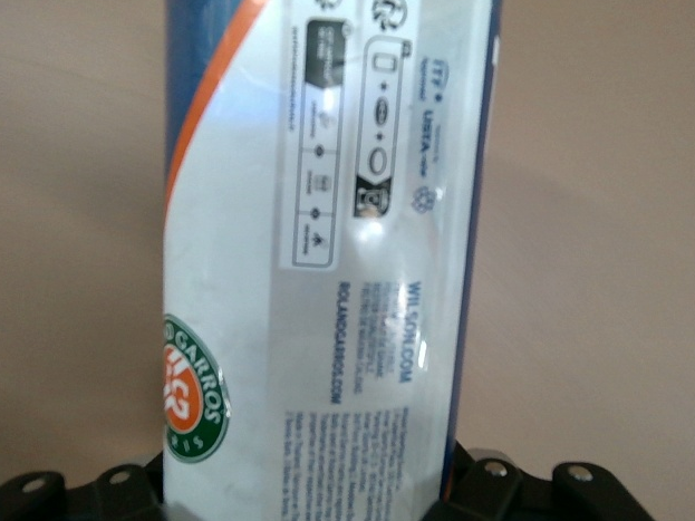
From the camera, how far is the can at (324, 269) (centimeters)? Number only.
7.9
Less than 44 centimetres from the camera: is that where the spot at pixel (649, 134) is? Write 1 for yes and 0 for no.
1
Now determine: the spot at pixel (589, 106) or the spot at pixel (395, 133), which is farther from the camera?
spot at pixel (589, 106)
